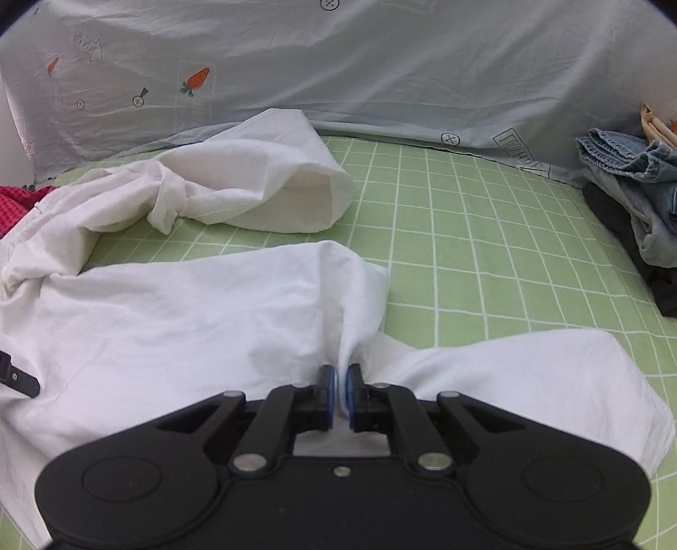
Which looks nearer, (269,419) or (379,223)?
(269,419)

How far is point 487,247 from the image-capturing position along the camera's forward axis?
27.3cm

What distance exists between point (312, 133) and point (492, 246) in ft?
0.879

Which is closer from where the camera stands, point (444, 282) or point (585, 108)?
point (444, 282)

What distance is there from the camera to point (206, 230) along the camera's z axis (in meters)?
0.296

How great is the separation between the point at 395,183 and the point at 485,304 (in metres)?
0.193

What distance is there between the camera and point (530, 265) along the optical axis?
0.256 metres

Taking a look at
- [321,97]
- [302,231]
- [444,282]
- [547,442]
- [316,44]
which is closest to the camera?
[547,442]

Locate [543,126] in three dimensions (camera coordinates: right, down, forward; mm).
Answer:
(288, -243, 345)

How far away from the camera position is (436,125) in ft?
1.362

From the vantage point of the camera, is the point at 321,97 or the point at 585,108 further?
the point at 321,97

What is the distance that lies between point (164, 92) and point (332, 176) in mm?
465

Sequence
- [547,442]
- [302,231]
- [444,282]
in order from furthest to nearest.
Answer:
[302,231] → [444,282] → [547,442]

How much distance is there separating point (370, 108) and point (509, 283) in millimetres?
347

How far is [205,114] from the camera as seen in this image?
0.463m

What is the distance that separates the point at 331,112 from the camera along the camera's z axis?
1.456 feet

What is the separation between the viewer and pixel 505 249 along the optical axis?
27.1cm

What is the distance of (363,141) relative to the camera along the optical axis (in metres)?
0.450

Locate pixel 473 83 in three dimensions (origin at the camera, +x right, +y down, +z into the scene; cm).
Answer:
(18.3, -30.2, 35.3)

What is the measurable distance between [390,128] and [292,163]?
0.281 metres

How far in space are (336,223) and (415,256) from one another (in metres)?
0.084

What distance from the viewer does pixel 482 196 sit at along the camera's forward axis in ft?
1.110

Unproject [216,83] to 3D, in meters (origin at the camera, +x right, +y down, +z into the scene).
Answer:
(-0.221, -0.359, 0.419)
